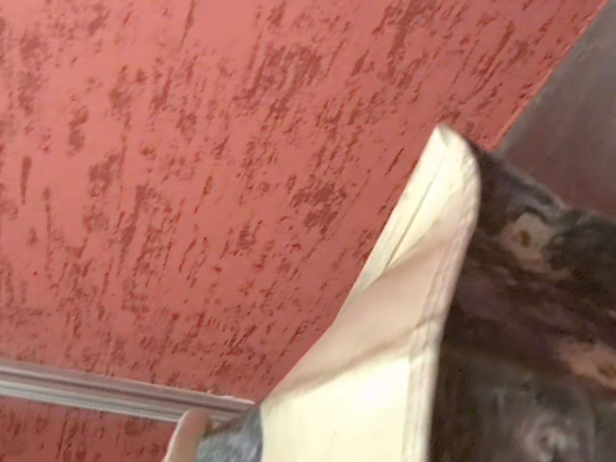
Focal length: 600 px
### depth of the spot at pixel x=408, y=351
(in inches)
approximately 8.8 inches

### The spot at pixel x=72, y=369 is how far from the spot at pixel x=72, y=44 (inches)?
approximately 19.4 inches

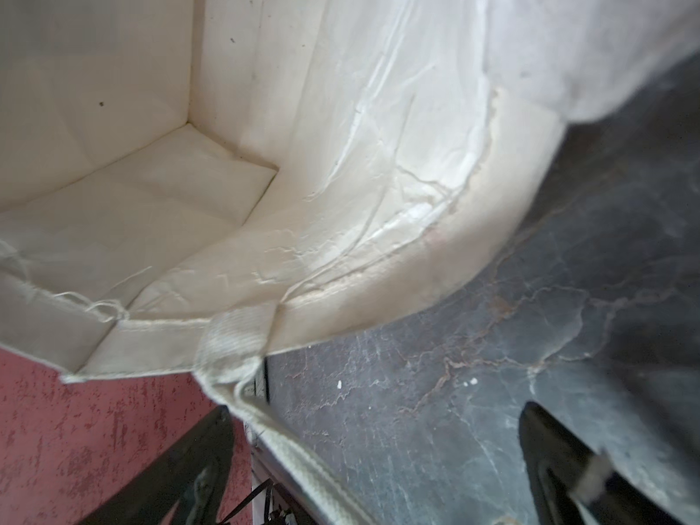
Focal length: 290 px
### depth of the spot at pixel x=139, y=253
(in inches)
approximately 8.2 inches

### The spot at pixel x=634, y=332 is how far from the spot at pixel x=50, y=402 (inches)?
approximately 29.7 inches

